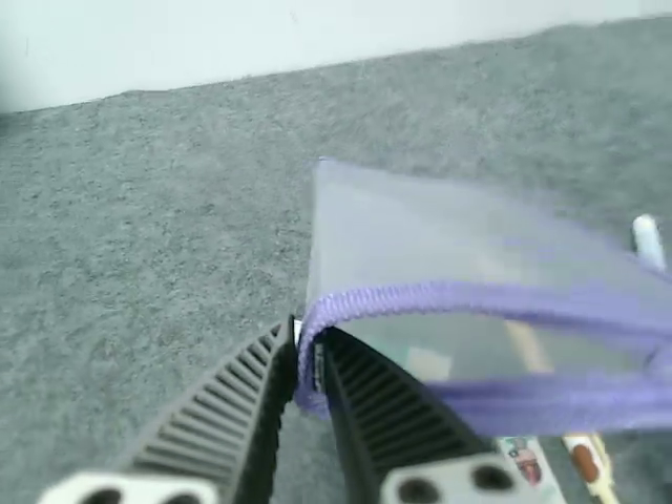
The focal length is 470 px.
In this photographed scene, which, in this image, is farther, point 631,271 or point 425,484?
point 631,271

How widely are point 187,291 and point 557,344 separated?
0.686 ft

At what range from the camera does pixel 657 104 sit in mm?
384

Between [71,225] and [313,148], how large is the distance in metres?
0.18

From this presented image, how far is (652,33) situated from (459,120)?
0.25 meters

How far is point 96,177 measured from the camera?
14.26 inches

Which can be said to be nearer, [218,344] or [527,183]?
[218,344]

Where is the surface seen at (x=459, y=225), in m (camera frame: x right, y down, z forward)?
(0.077, -0.016, 0.291)

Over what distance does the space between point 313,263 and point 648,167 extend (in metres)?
0.25

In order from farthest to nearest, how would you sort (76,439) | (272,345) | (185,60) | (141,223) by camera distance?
(185,60), (141,223), (76,439), (272,345)

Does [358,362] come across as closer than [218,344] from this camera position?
Yes

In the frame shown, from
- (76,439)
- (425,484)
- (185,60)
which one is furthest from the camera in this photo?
(185,60)

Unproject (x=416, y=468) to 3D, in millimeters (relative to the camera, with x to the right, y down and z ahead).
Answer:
(13, 35, 77)

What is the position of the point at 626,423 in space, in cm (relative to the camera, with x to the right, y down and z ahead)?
(13.2, 7.7, 21.4)

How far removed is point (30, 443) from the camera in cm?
23.0

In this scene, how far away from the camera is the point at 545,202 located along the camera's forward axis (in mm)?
319

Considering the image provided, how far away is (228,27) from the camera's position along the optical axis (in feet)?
1.38

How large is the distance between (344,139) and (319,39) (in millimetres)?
125

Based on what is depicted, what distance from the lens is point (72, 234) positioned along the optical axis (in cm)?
32.4

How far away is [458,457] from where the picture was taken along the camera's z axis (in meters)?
0.08

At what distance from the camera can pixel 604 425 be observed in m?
0.21

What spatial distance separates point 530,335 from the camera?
0.25 m

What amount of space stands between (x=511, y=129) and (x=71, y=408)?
35.0 cm
